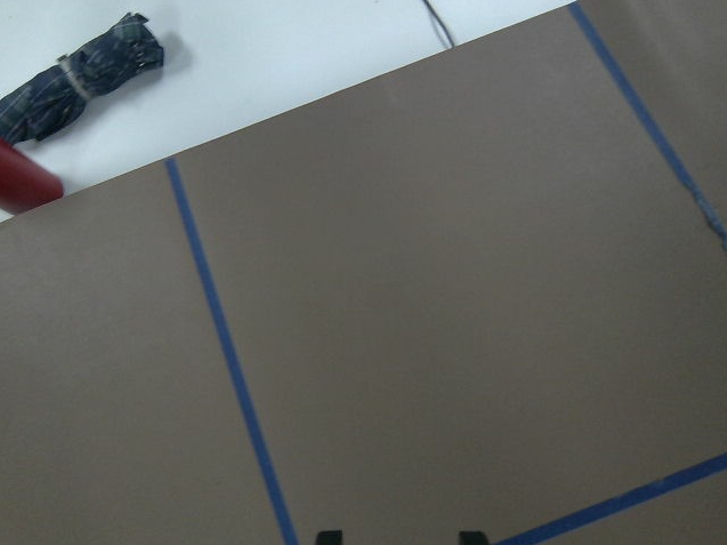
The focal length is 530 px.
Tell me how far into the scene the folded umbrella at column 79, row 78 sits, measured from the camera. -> About 59 cm from the camera.
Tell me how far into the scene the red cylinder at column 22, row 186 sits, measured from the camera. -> About 53 cm from the camera.
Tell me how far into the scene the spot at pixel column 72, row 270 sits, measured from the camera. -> About 46 cm from the camera.
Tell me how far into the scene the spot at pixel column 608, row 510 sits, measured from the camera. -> About 38 cm from the camera.
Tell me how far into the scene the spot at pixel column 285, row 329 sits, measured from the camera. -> About 43 cm from the camera.
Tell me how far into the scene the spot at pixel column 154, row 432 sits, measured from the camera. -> About 42 cm from the camera.
